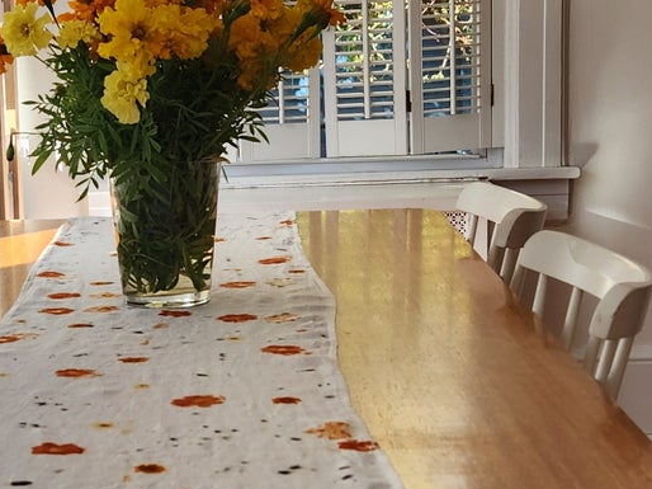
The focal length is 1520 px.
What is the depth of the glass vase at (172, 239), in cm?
185.7
